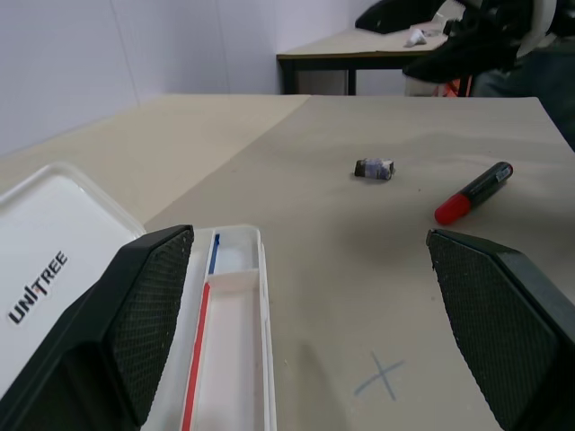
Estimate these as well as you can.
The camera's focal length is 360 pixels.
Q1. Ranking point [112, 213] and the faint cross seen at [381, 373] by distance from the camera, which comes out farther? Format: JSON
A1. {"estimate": "point [112, 213]"}

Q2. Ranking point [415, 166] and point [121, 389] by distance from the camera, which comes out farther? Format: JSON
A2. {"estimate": "point [415, 166]"}

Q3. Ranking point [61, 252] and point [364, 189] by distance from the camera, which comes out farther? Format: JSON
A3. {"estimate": "point [364, 189]"}

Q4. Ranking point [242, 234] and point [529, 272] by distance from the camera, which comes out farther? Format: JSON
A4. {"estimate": "point [242, 234]"}

